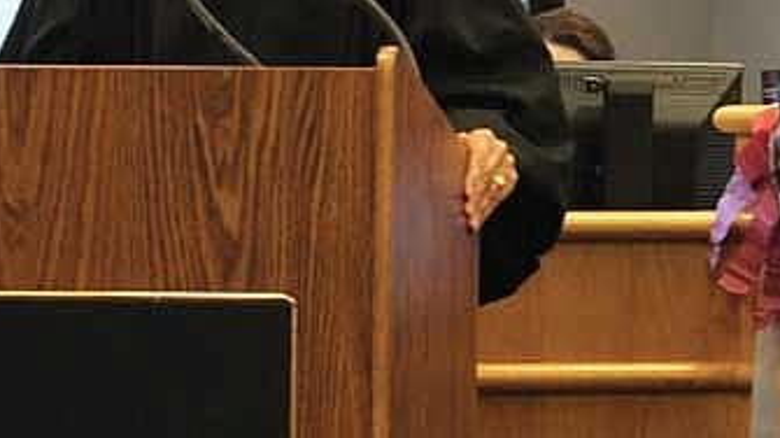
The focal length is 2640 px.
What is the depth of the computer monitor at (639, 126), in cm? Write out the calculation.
Edges: (556, 68), (744, 68)
True size ~ 32.2 cm
Size in pixels = 744 - 556 = 188 px
Distance = focal length * true size / size in pixels = 2640 * 32.2 / 188 = 452.2 cm
